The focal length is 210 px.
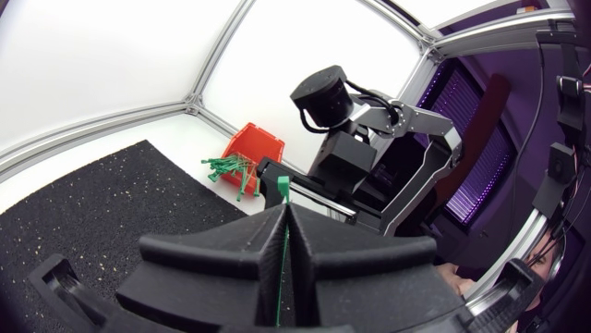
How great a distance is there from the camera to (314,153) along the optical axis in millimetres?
818

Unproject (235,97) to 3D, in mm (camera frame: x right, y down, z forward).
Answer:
(-203, -211, 798)

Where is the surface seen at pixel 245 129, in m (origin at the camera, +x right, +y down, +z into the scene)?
(-0.128, -0.064, 0.634)

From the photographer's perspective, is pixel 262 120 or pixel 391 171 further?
pixel 391 171

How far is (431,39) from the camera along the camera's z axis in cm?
57.2

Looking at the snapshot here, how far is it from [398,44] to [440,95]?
209.5cm

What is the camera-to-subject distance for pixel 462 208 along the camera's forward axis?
236.6cm

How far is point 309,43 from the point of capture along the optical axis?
70.4cm

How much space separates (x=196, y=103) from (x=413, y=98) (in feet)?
2.83

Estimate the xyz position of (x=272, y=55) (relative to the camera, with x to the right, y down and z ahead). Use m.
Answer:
(-0.053, -0.358, 0.735)

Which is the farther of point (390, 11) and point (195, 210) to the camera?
point (390, 11)

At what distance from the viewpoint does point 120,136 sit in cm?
42.7

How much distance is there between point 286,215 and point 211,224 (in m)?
0.35

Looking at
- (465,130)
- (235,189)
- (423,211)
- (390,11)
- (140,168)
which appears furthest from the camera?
(465,130)

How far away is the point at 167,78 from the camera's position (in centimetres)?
59.5

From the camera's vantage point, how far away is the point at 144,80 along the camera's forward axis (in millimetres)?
493

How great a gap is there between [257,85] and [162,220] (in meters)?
0.60

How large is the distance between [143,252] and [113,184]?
0.40m

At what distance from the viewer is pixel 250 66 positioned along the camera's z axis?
0.76m

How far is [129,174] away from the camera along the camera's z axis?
1.143ft

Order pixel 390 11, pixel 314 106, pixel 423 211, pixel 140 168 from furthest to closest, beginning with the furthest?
pixel 423 211, pixel 390 11, pixel 140 168, pixel 314 106

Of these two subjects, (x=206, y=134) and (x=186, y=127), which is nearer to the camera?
(x=186, y=127)

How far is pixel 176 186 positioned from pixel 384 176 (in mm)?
1689
